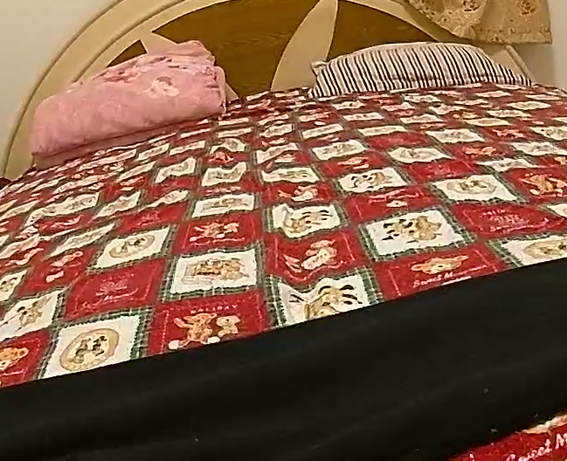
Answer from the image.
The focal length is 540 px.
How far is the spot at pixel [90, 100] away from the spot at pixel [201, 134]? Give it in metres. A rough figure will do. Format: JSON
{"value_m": 0.43}
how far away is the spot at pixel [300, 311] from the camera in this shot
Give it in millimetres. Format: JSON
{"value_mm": 364}
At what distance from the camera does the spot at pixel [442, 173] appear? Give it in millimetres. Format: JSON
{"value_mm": 625}
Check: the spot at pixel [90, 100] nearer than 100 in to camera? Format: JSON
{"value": true}
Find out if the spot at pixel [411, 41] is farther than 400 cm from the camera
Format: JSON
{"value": false}
